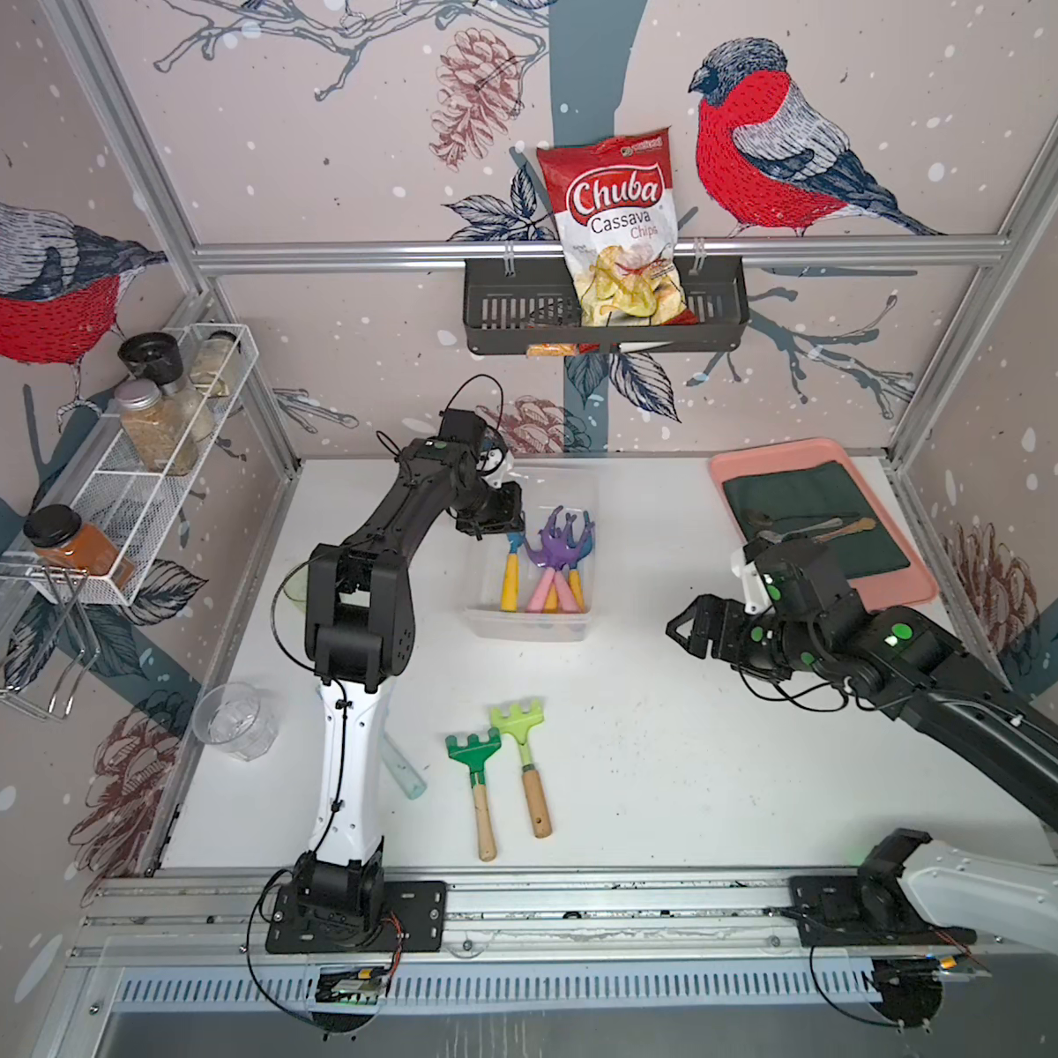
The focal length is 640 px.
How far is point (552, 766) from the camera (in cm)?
85.6
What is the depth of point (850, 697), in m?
0.538
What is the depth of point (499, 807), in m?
0.828
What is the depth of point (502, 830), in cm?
81.1
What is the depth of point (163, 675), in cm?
90.5
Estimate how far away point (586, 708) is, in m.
0.912
